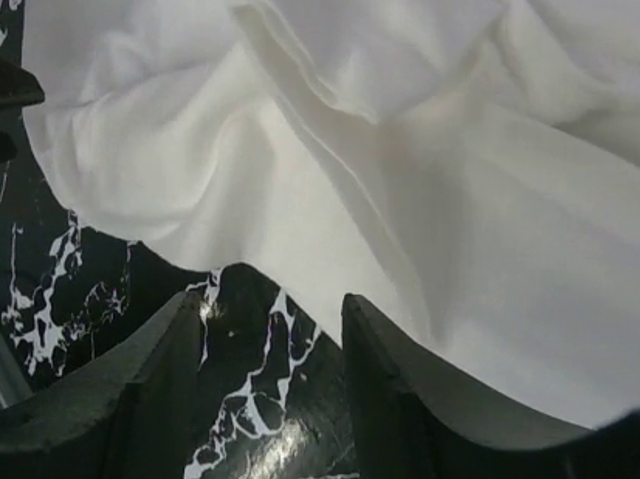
**For this image, determine the depth of the point at 227,354. No need to be exact.**
260 mm

**How much greater is the camera distance to the point at 72,230 than to the point at 295,236? No need to be exact.**
92 mm

**Say which is more distant from the camera: the point at 223,171 or the point at 27,244.**
the point at 27,244

**Give me the depth of the point at 82,317. No need to be exact.**
321 mm

**Give me the depth of the point at 453,348. No need to be exact.**
198 mm

